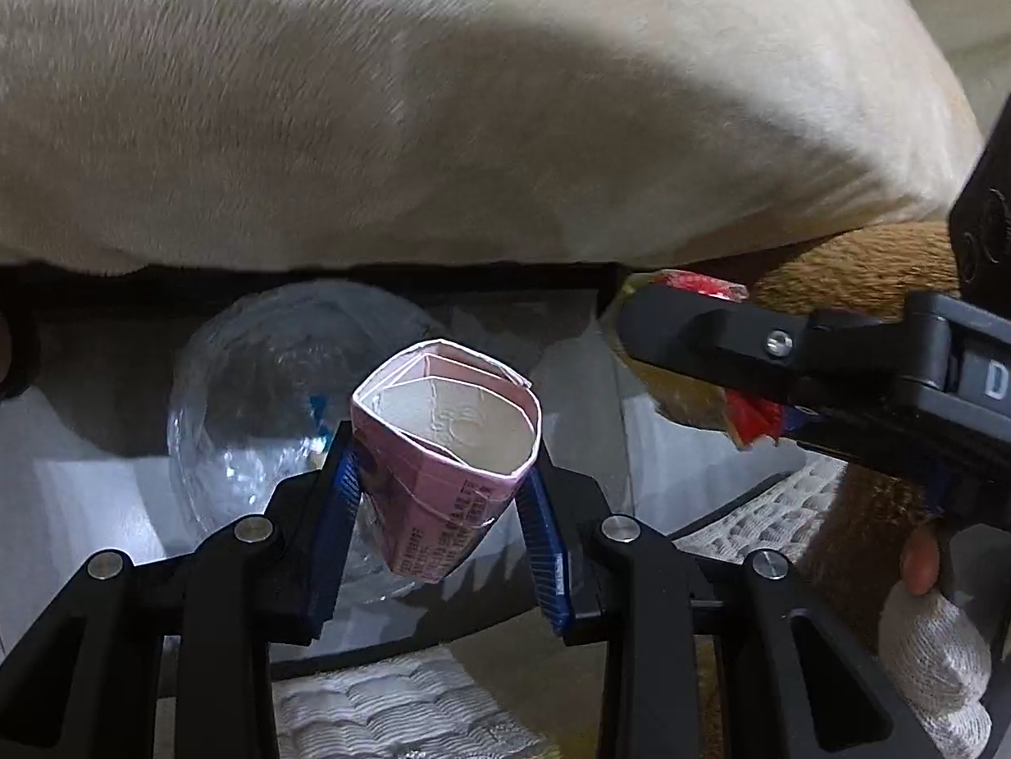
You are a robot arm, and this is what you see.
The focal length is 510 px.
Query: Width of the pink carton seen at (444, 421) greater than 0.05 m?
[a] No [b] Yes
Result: a
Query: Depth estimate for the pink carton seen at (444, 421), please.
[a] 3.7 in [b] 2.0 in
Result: a
